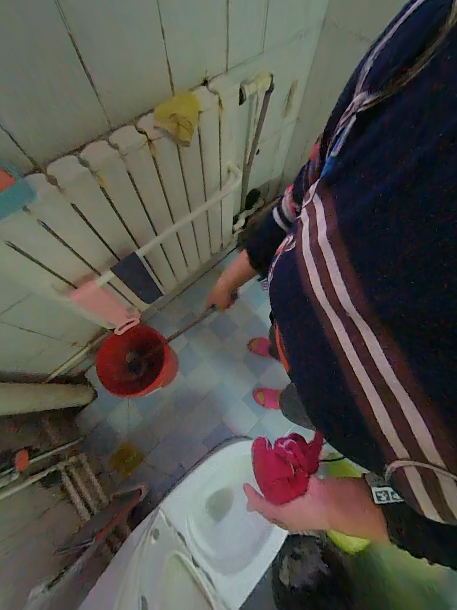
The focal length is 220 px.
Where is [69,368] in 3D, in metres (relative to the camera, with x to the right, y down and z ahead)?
(-0.836, 0.331, 1.175)

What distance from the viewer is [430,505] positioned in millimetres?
170

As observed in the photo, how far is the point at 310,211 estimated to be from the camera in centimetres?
23.0

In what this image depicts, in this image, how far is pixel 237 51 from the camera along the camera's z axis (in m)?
0.706

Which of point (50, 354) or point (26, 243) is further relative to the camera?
point (50, 354)

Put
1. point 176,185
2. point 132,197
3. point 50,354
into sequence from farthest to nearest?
point 50,354 > point 176,185 > point 132,197

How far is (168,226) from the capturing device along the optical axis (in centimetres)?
75.7

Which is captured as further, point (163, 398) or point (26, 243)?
point (163, 398)

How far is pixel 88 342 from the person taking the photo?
1.160 meters

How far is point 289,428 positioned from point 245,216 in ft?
4.196

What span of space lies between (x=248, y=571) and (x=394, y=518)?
0.882 metres

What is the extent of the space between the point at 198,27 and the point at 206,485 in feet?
5.247

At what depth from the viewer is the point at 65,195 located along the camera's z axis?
519 mm

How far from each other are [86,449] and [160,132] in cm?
133.3

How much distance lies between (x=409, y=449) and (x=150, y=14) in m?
0.854

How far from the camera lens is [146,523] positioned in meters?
0.813

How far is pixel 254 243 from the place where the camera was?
160.5 centimetres

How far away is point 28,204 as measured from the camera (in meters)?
0.483

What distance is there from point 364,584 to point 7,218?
1.460 m

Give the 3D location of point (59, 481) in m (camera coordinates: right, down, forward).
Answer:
(-0.683, 0.712, 0.904)

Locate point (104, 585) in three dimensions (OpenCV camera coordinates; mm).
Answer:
(-343, 773, 617)

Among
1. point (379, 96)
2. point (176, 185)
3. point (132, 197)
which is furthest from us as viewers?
point (176, 185)

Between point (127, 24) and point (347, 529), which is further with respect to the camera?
point (127, 24)
